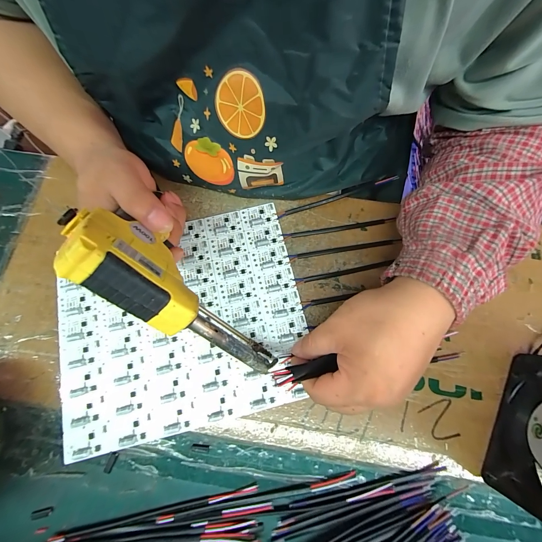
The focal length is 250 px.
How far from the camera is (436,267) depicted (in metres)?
0.18

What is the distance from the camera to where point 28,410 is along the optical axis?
0.24 metres

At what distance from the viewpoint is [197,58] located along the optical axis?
0.18m

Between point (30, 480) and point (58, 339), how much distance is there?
12.0 centimetres

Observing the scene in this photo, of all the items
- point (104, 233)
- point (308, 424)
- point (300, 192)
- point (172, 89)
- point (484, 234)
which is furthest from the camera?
point (300, 192)

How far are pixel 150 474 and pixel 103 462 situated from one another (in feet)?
0.15

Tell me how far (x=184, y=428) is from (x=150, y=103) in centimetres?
29.4

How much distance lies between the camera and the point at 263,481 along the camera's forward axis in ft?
0.74

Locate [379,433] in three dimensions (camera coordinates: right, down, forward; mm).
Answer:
(99, 149, 234)

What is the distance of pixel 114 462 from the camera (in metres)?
0.23

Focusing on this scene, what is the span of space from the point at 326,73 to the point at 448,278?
15.8 centimetres

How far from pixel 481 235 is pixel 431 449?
19.3cm

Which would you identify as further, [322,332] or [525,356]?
[525,356]

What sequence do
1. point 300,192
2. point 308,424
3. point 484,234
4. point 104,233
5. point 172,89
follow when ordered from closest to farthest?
point 104,233, point 484,234, point 172,89, point 308,424, point 300,192

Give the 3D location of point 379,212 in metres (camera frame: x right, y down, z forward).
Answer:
(0.122, -0.066, 0.287)

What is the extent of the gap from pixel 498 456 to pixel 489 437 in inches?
0.56

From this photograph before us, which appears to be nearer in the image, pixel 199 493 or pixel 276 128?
pixel 276 128

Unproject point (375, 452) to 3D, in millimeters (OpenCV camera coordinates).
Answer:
(95, 164, 230)

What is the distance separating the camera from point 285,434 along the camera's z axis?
9.19 inches

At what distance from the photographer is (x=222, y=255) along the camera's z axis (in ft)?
0.90

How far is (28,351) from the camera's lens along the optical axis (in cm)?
25.0

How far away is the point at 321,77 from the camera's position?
0.541 ft

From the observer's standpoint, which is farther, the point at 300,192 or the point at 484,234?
the point at 300,192
